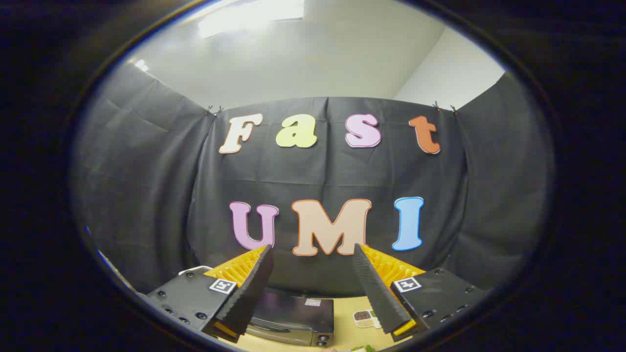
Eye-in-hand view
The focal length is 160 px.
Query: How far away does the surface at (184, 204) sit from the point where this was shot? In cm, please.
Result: The z-distance from the camera to the surface at (184, 204) is 69cm.
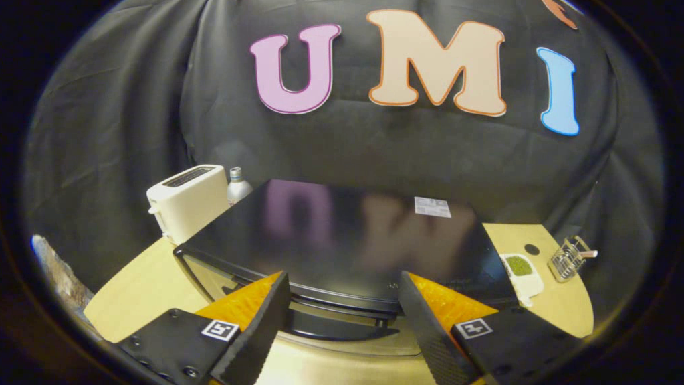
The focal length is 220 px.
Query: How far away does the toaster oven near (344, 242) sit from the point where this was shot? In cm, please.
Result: The z-distance from the camera to the toaster oven near (344, 242) is 19cm.
